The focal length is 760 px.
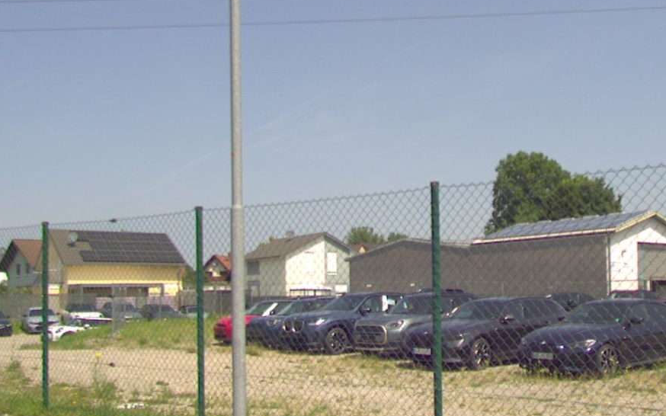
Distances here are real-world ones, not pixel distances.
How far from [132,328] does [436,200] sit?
31.4 meters

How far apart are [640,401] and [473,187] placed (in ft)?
26.3

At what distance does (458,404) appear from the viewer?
1155cm

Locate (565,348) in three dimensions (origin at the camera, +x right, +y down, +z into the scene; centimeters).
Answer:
(437, 255, 1384)

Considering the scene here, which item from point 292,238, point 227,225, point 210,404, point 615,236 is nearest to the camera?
point 227,225

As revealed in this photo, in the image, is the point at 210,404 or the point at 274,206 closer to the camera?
the point at 274,206

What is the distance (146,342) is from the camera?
27.4m

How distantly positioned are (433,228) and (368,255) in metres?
50.3

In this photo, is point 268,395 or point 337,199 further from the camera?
point 268,395

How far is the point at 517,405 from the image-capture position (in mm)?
11175

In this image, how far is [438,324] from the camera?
5.31m

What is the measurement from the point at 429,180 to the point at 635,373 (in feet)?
35.3

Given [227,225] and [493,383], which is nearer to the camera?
[227,225]

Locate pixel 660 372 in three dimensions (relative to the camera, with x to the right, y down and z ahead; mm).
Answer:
(6237, 3019, 13890)

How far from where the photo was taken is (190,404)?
40.3ft

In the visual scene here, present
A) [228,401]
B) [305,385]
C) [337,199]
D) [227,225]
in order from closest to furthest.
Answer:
1. [337,199]
2. [227,225]
3. [228,401]
4. [305,385]

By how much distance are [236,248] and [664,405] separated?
307 inches

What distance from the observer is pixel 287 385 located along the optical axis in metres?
14.7

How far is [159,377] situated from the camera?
16.6 meters

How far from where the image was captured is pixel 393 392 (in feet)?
43.4

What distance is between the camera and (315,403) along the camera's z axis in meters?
12.0

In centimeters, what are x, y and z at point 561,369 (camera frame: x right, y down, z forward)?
(429, 294, 1381)

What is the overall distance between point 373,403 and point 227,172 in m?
6.60
